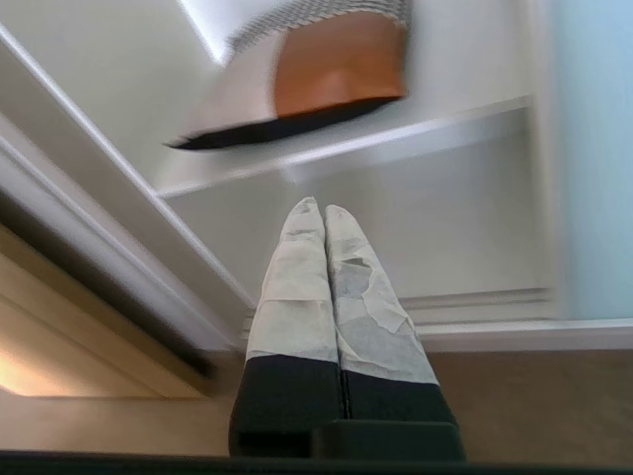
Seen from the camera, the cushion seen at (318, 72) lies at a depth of 62.7 cm.
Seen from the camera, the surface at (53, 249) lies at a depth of 83.9 cm.
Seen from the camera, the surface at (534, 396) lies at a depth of 85.0 cm.
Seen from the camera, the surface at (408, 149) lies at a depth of 128.0 cm.
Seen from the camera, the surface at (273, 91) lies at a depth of 66.0 cm.
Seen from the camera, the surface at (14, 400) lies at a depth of 147.0 cm.
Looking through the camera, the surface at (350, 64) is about 61.0 cm away.
